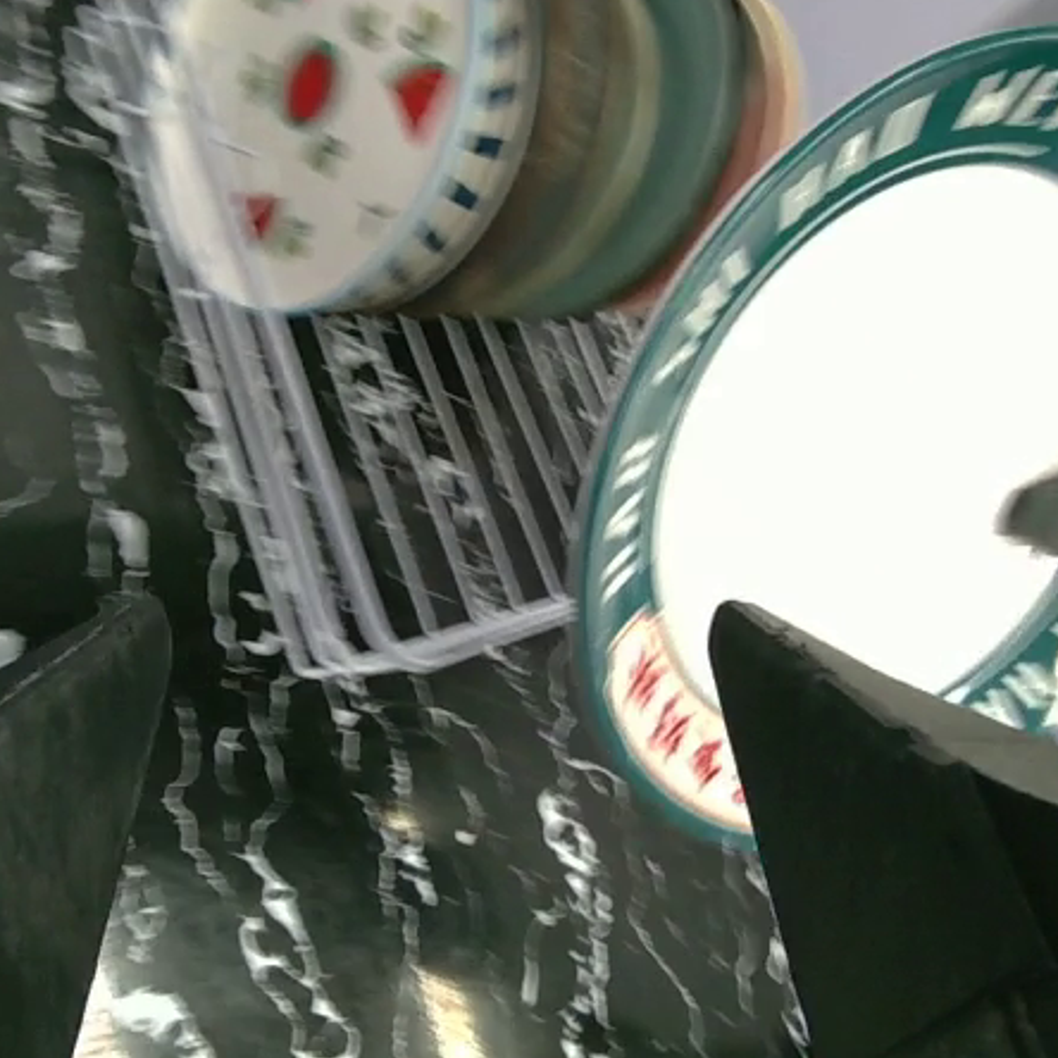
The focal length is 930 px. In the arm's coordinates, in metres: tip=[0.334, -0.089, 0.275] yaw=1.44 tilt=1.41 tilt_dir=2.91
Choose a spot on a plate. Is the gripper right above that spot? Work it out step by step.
Plate: pixel (363, 106)
Going straight down, the gripper lands at: (54, 851)
Error right in the picture ≈ 0.035 m
Error up in the picture ≈ 0.294 m
Picture right, in the arm's axes = (cos(yaw), sin(yaw)) = (cos(1.44), sin(1.44)) = (0.130, 0.991)
Picture up, in the arm's axes = (-sin(yaw), cos(yaw)) = (-0.991, 0.130)
Move = error right × picture right + error up × picture up = 0.035 × (0.130, 0.991) + 0.294 × (-0.991, 0.130) = (-0.287, 0.073) m
Target = tip + move = (0.334, -0.089) + (-0.287, 0.073) = (0.047, -0.016) m
Length of the move = √((-0.287)² + 0.073²) = 0.296 m
Lined up (within 0.02 m)? 0.296 ≥ 0.02, so no
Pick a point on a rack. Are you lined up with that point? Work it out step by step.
Rack: pixel (403, 456)
Going straight down, the gripper lands at: (54, 851)
Error right in the picture ≈ 0.138 m
Error up in the picture ≈ 0.220 m
Picture right, in the arm's axes = (cos(yaw), sin(yaw)) = (cos(1.44), sin(1.44)) = (0.130, 0.991)
Picture up, in the arm's axes = (-sin(yaw), cos(yaw)) = (-0.991, 0.130)
Move = error right × picture right + error up × picture up = 0.138 × (0.130, 0.991) + 0.220 × (-0.991, 0.130) = (-0.200, 0.165) m
Target = tip + move = (0.334, -0.089) + (-0.200, 0.165) = (0.134, 0.076) m
Length of the move = √((-0.200)² + 0.165²) = 0.259 m
Lined up (within 0.02 m)? 0.259 ≥ 0.02, so no
